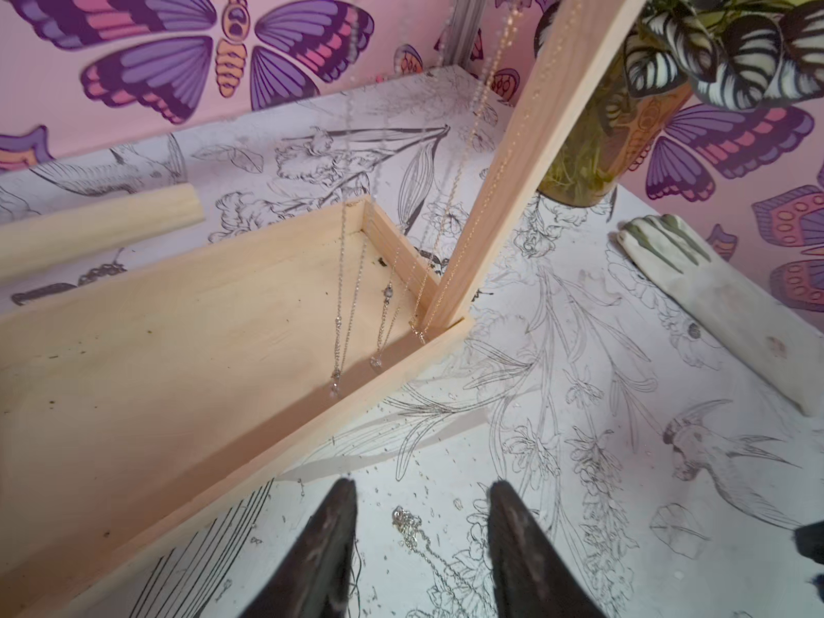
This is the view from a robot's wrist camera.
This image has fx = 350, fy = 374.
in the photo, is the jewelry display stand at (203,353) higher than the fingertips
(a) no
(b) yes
(b)
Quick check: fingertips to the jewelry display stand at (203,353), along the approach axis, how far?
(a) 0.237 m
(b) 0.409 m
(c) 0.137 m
(c)
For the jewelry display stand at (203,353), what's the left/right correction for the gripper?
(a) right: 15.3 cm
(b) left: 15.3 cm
(b)
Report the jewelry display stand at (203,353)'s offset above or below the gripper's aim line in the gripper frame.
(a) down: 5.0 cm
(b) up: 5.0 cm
(a)
